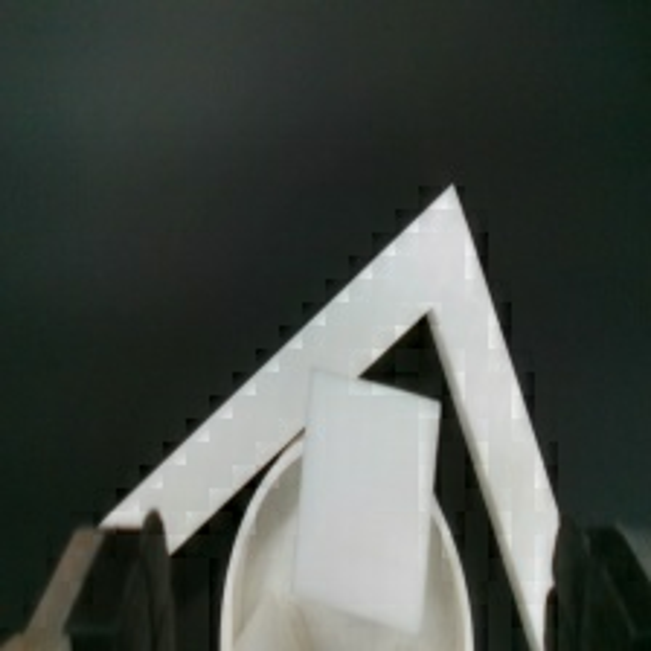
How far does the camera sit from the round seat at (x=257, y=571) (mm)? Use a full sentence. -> The range from the camera to the round seat at (x=257, y=571) is 195 millimeters.
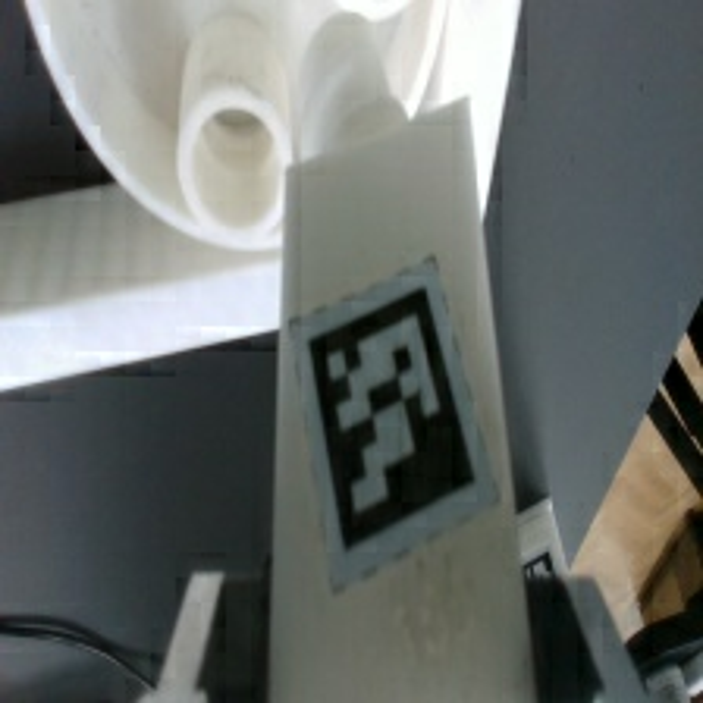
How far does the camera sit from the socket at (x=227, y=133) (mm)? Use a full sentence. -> The range from the camera to the socket at (x=227, y=133) is 159 millimeters.
